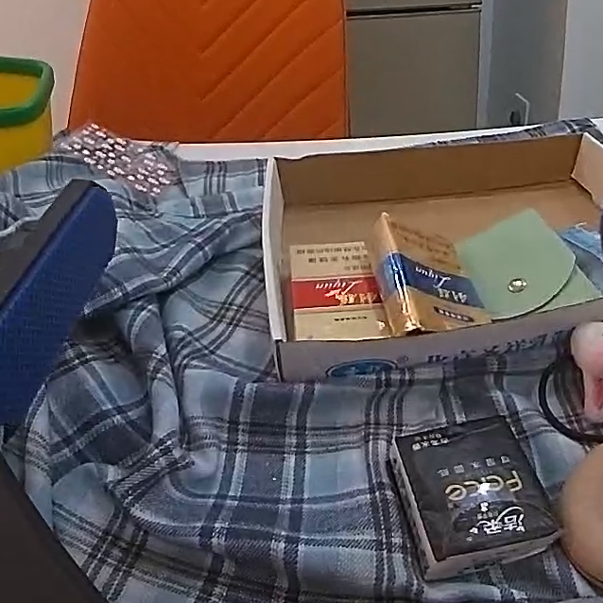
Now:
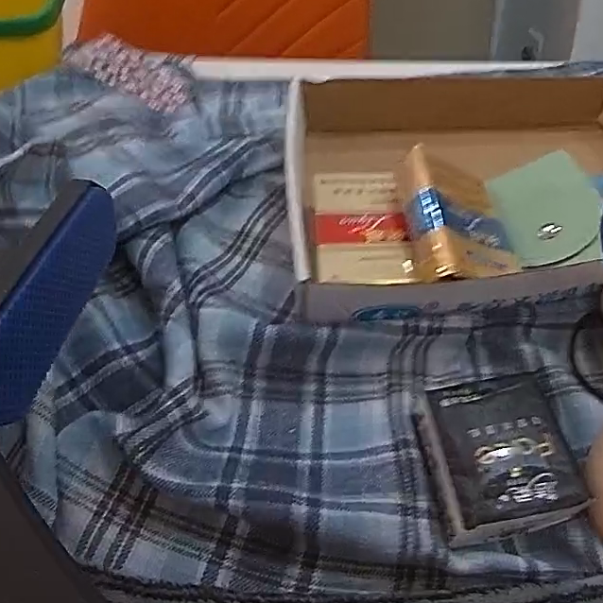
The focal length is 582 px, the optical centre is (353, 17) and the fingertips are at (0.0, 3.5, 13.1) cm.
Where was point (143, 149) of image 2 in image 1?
[130, 228]
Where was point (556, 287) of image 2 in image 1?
[525, 335]
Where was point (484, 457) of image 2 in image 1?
[454, 494]
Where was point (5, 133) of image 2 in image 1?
out of view
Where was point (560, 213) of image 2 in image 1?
[529, 268]
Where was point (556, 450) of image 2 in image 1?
[526, 485]
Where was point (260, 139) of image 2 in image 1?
[241, 216]
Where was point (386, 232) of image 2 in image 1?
[358, 296]
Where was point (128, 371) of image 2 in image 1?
[119, 429]
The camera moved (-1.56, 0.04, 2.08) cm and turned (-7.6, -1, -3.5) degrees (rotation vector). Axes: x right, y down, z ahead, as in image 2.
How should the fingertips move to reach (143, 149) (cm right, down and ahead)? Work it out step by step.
Match in image 1: (130, 228)
Lens distortion: too large to triangulate
Depth by eye: about 31.0 cm
Right of the camera: about -11.9 cm
Down from the camera: about 7.5 cm
From the fingertips = (right, down, depth) - fingertips = (-11.9, 7.5, 31.0) - (0.0, 3.5, 13.1) = (-11.9, 4.0, 17.9) cm
Would the fingertips close on that exact spot? no
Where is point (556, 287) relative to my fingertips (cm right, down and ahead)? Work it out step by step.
Match in image 1: (525, 335)
Lens distortion: too large to triangulate
Depth by eye: about 22.4 cm
Right of the camera: about 8.9 cm
Down from the camera: about 11.8 cm
From the fingertips = (right, down, depth) - fingertips = (8.9, 11.8, 22.4) - (0.0, 3.5, 13.1) = (8.9, 8.3, 9.3) cm
Would the fingertips close on that exact spot? no
